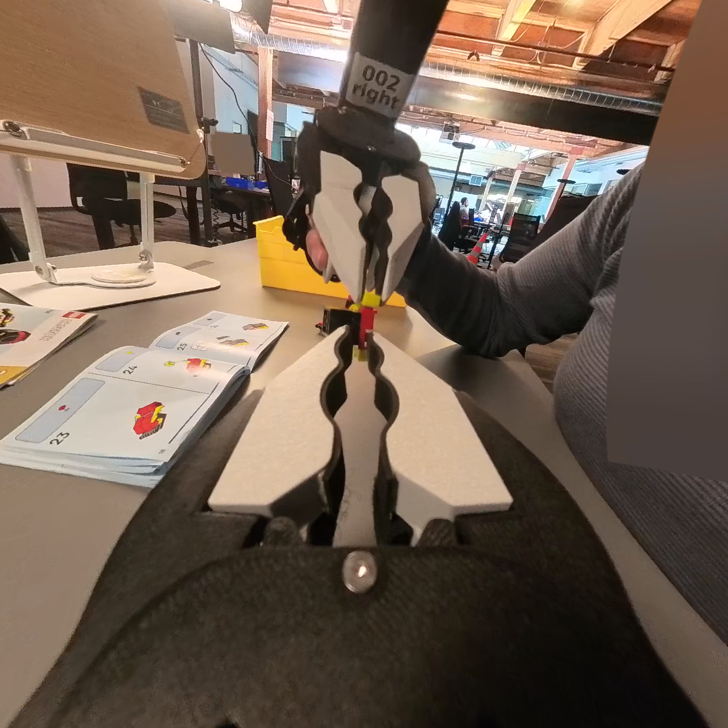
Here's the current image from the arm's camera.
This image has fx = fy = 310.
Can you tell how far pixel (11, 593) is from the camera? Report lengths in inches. 4.9 in
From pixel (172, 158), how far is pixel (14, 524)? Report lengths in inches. 18.2 in
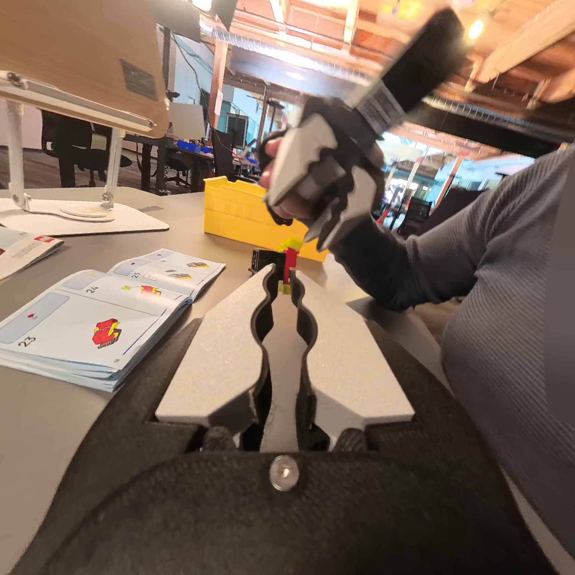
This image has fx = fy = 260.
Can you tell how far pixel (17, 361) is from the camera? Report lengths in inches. 6.8 in
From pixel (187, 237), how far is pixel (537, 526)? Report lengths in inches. 21.3 in
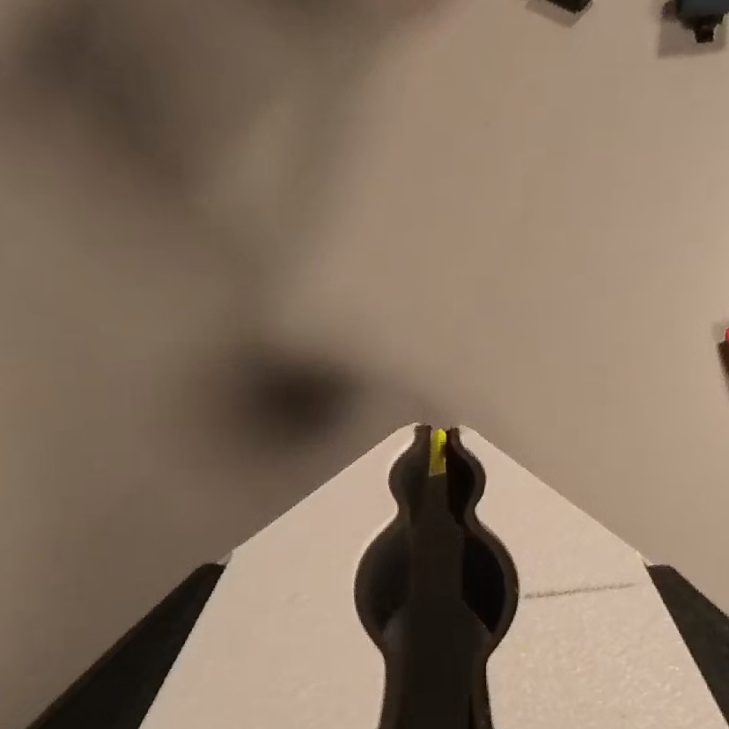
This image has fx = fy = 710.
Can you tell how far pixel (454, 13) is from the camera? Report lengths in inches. 8.7 in
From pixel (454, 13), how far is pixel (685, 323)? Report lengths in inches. 4.7 in
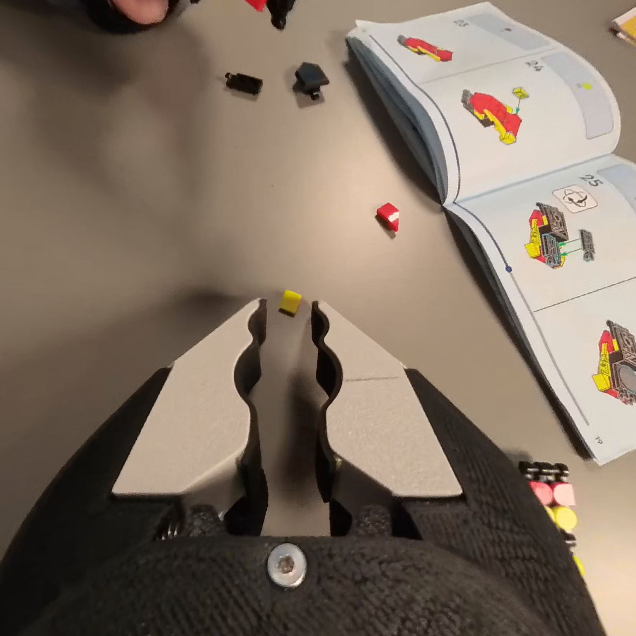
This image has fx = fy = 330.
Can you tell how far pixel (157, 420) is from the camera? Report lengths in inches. 2.9 in
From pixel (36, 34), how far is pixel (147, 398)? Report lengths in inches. 10.8 in
